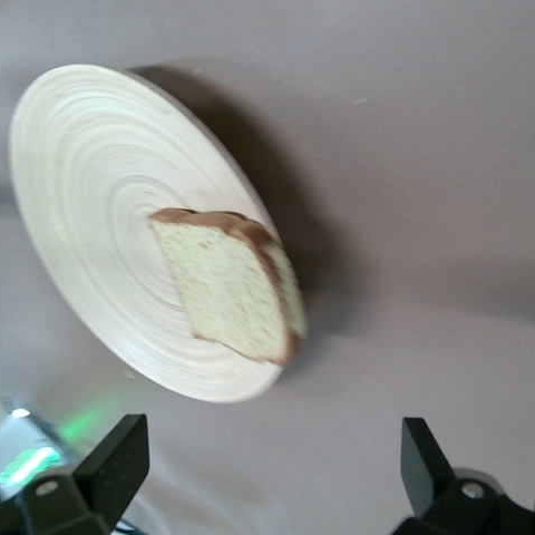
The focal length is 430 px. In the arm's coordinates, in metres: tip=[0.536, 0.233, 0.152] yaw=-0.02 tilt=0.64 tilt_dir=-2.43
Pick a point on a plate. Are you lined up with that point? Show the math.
Plate: pixel (107, 151)
Where the gripper would land if lowered straight down: (397, 263)
Offset right in the picture ≈ -0.221 m
Offset up in the picture ≈ 0.050 m
Picture right, in the arm's axes = (cos(yaw), sin(yaw)) = (cos(-0.02), sin(-0.02)) = (1.000, -0.020)
Picture up, in the arm's axes = (-sin(yaw), cos(yaw)) = (0.020, 1.000)
Move = offset right × picture right + offset up × picture up = -0.221 × (1.000, -0.020) + 0.050 × (0.020, 1.000) = (-0.220, 0.054) m
New position = tip + move = (0.536, 0.233) + (-0.220, 0.054) = (0.316, 0.287) m
Length of the move = √((-0.220)² + 0.054²) = 0.227 m
Lined up (within 0.02 m)? 0.227 ≥ 0.02, so no
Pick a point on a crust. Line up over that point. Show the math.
Crust: pixel (233, 223)
Where the gripper would land if lowered straight down: (397, 263)
Offset right in the picture ≈ -0.084 m
Offset up in the picture ≈ 0.031 m
Picture right, in the arm's axes = (cos(yaw), sin(yaw)) = (cos(-0.02), sin(-0.02)) = (1.000, -0.020)
Picture up, in the arm's axes = (-sin(yaw), cos(yaw)) = (0.020, 1.000)
Move = offset right × picture right + offset up × picture up = -0.084 × (1.000, -0.020) + 0.031 × (0.020, 1.000) = (-0.083, 0.033) m
New position = tip + move = (0.536, 0.233) + (-0.083, 0.033) = (0.453, 0.266) m
Length of the move = √((-0.083)² + 0.033²) = 0.089 m
Lined up before the move (within 0.02 m)? 0.089 ≥ 0.02, so no
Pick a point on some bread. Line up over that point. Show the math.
Bread: pixel (233, 273)
Where the gripper would land if lowered straight down: (397, 263)
Offset right in the picture ≈ -0.084 m
Offset up in the picture ≈ -0.001 m
Picture right, in the arm's axes = (cos(yaw), sin(yaw)) = (cos(-0.02), sin(-0.02)) = (1.000, -0.020)
Picture up, in the arm's axes = (-sin(yaw), cos(yaw)) = (0.020, 1.000)
Move = offset right × picture right + offset up × picture up = -0.084 × (1.000, -0.020) + (-0.001) × (0.020, 1.000) = (-0.084, 0.001) m
New position = tip + move = (0.536, 0.233) + (-0.084, 0.001) = (0.452, 0.234) m
Length of the move = √((-0.084)² + 0.001²) = 0.084 m
Lined up before the move (within 0.02 m)? 0.084 ≥ 0.02, so no
